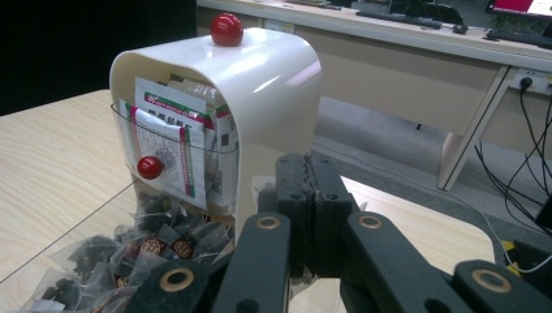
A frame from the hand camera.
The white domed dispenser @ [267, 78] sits 8 in from the camera.
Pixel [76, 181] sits 15 in from the camera.
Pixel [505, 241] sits 50 in from the camera.
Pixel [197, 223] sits 10 in from the camera.
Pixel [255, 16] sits 60 in from the camera.
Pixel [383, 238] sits 3 in from the camera.
